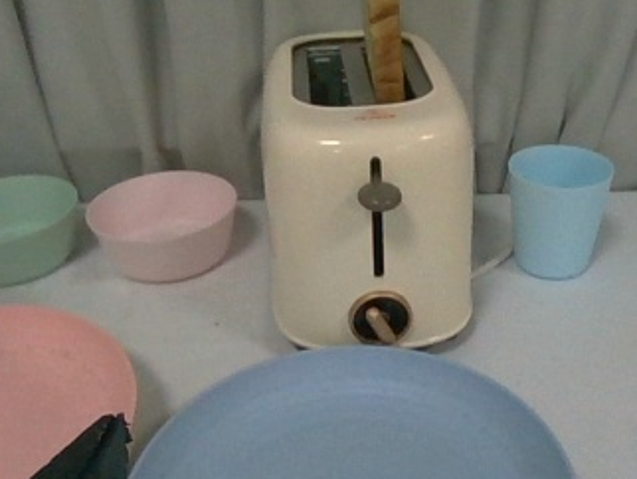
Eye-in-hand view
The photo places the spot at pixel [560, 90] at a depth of 0.643 m.
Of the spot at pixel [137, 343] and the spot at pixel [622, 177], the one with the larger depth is the spot at pixel [622, 177].
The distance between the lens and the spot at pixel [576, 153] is 0.609 m.
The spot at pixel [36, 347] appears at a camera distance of 0.533 m.
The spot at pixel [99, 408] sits 0.478 m from the camera.
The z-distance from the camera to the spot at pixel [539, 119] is 0.659 m.
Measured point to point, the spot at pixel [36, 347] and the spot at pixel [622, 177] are 0.512 m apart.
